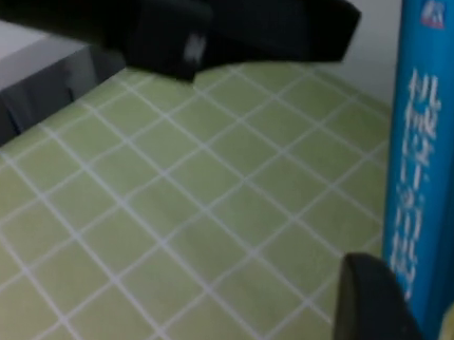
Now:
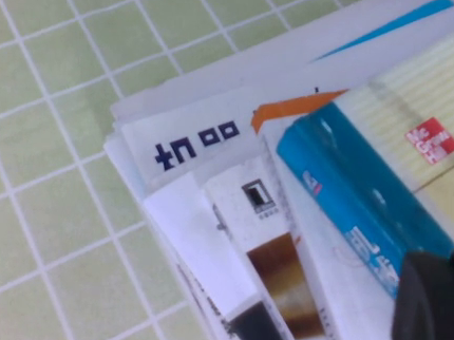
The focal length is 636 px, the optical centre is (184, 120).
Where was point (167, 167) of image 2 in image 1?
out of view
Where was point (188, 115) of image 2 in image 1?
out of view
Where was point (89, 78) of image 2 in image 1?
out of view
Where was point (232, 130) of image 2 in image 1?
out of view
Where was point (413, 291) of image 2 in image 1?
on the gripper
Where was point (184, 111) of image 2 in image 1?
out of view
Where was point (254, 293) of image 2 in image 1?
out of view
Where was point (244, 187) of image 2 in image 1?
out of view
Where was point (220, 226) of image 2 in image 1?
out of view
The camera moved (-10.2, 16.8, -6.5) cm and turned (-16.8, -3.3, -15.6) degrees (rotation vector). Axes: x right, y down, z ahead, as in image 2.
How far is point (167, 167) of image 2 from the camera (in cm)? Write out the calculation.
In image 1: out of view, so can't triangulate
Estimated depth ≈ 26.2 cm
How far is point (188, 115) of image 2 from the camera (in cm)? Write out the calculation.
In image 1: out of view, so can't triangulate
Estimated depth ≈ 27.5 cm
